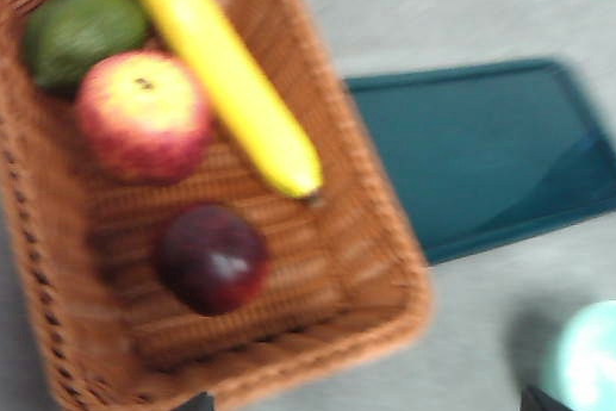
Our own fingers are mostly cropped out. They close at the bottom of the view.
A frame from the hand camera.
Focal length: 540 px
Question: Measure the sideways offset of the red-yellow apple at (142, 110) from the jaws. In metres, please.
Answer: 0.118 m to the left

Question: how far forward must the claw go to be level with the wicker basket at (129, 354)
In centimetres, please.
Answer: 15.7 cm

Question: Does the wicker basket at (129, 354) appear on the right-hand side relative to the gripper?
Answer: no

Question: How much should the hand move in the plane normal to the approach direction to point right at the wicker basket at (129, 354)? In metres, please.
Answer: 0.132 m to the left, 0.073 m down

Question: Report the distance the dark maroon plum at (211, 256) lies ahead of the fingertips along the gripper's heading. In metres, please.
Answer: 0.154 m

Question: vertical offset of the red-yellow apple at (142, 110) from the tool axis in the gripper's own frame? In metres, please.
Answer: 0.053 m up

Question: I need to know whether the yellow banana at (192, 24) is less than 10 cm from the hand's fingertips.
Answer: no

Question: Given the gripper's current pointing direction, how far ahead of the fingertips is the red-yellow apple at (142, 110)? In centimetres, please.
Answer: 18.6 cm

